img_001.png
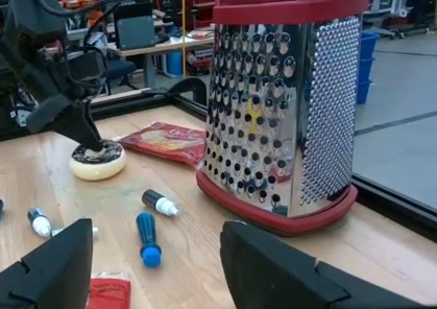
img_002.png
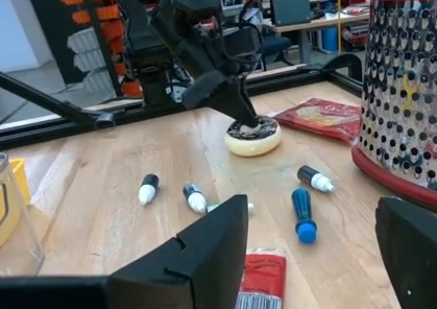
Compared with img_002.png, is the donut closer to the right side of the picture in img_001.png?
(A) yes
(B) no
(B) no
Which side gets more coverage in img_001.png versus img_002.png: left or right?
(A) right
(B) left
(A) right
